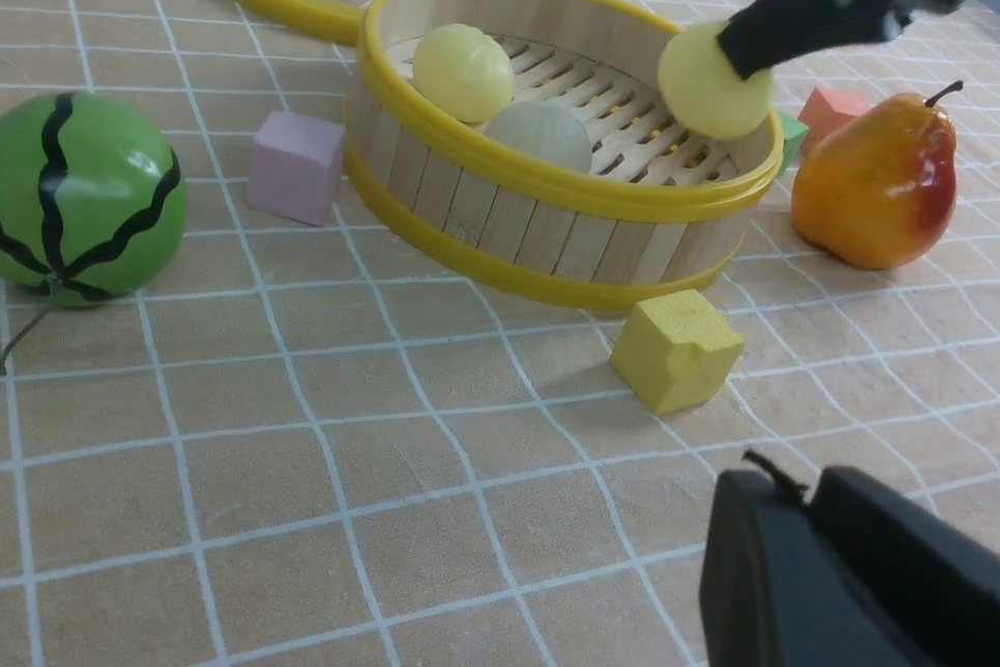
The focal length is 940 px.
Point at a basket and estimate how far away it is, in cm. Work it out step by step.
Pixel: (615, 236)
Edges: (355, 79), (756, 205)
Span in pixels = √((756 - 355)² + (205 - 79)²) = 420 px
Actual span ≈ 19.5 cm
Distance = focal length × actual span / span in pixels = 940 × 19.5 / 420 = 43.6 cm
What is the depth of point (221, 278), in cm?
39.0
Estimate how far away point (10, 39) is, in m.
0.49
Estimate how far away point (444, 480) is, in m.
0.34
